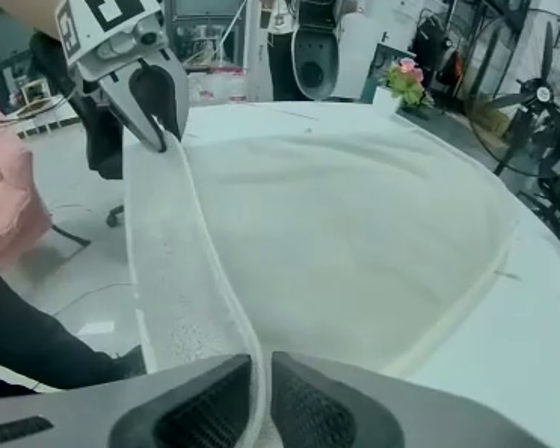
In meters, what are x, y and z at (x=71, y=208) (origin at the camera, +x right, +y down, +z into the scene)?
(-1.330, -0.121, 1.143)

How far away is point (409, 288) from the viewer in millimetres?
178

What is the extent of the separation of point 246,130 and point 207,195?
7.14 inches

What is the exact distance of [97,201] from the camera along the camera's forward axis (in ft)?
3.988

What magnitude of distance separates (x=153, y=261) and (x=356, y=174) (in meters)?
0.267

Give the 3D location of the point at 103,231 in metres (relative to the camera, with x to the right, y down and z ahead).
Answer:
(-0.972, 0.028, 1.060)

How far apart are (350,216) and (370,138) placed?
267 millimetres

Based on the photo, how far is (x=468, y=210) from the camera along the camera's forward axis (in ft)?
0.978

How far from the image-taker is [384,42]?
2.499 m

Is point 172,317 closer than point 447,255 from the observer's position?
Yes

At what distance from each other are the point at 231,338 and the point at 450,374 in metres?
0.161

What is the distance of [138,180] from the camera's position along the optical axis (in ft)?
0.739

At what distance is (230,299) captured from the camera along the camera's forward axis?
0.146m

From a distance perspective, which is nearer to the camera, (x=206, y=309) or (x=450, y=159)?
(x=206, y=309)

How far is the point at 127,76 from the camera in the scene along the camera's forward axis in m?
0.191

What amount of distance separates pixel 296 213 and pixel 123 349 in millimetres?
907

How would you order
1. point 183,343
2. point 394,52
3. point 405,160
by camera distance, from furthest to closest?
1. point 394,52
2. point 405,160
3. point 183,343

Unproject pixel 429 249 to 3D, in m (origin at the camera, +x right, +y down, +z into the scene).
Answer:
(0.159, 0.025, 0.219)

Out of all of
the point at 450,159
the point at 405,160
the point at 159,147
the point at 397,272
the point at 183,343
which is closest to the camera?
the point at 183,343

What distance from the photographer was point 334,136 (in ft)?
1.286

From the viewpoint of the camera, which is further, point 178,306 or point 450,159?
point 450,159

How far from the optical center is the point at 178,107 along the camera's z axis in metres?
0.242

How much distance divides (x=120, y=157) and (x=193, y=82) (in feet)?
6.447
